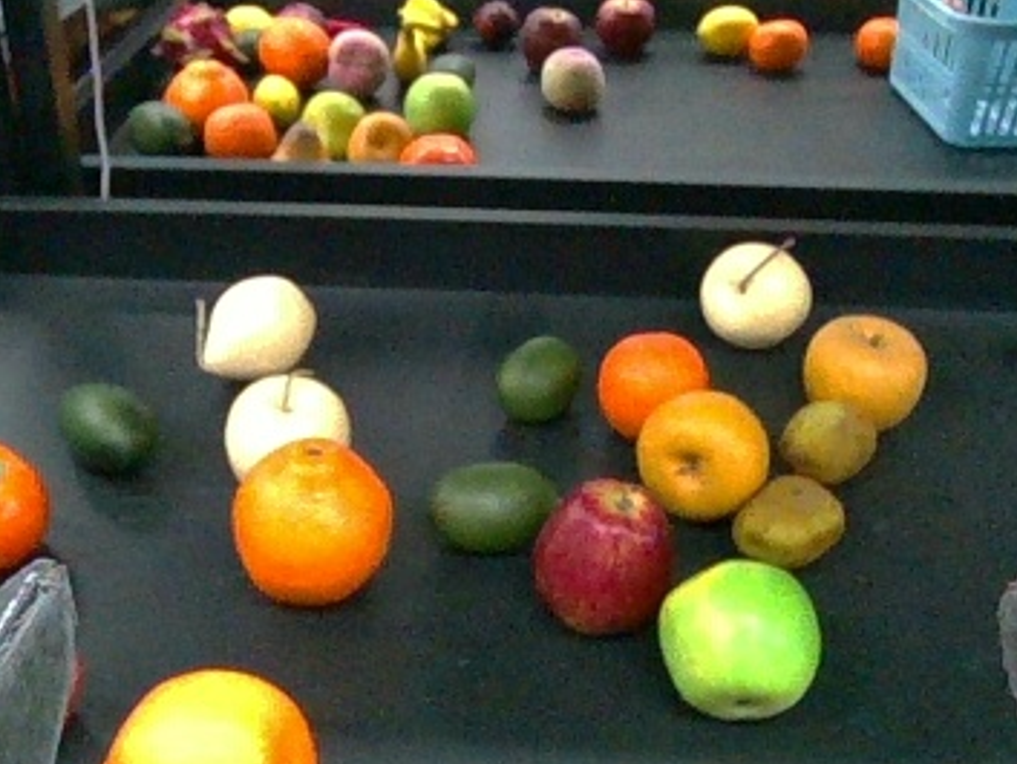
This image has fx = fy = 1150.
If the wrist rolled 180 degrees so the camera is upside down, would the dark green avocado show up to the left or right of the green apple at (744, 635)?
Right
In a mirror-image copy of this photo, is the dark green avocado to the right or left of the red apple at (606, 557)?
Right
